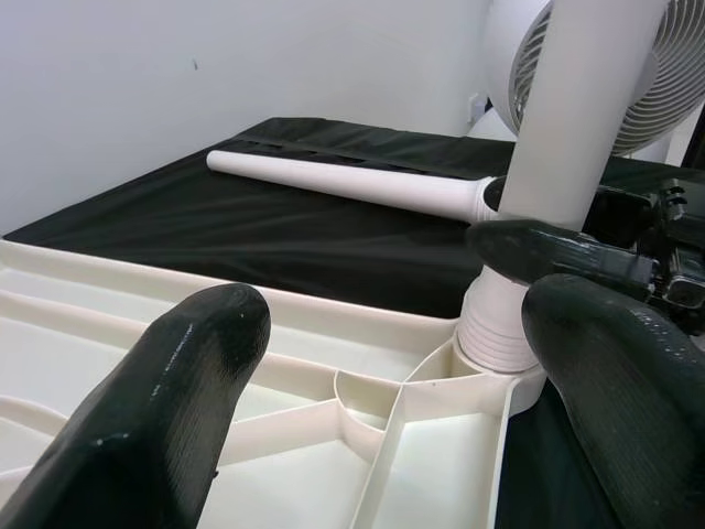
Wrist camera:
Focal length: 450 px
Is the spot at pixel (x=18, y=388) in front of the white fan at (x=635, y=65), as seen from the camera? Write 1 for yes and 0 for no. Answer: 0
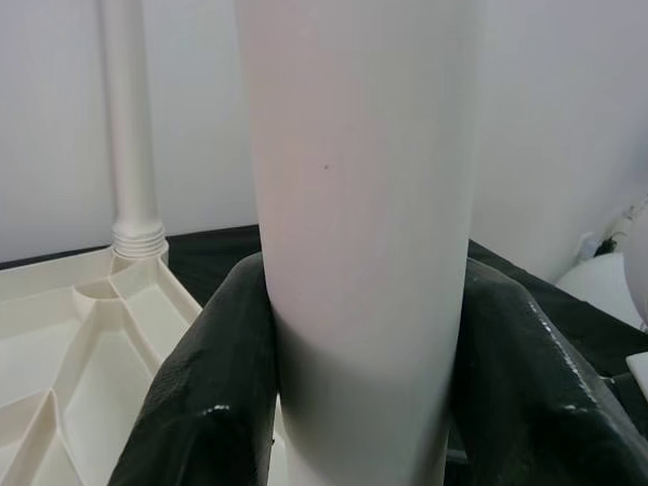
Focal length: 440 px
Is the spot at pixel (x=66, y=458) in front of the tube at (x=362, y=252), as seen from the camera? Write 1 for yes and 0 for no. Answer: 0
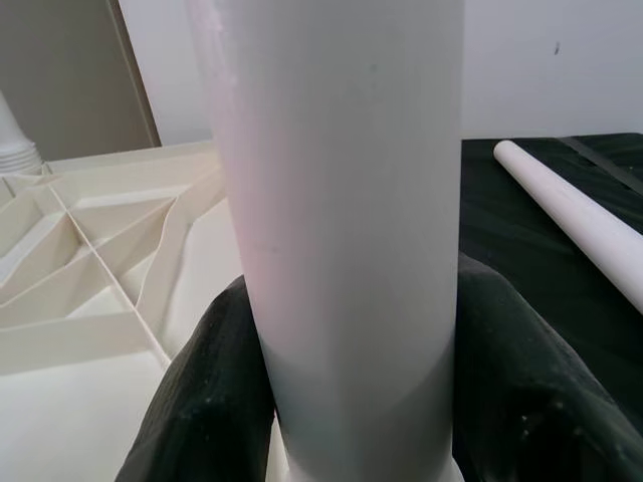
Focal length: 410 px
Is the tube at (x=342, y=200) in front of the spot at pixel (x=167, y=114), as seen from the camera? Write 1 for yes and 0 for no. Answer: 1
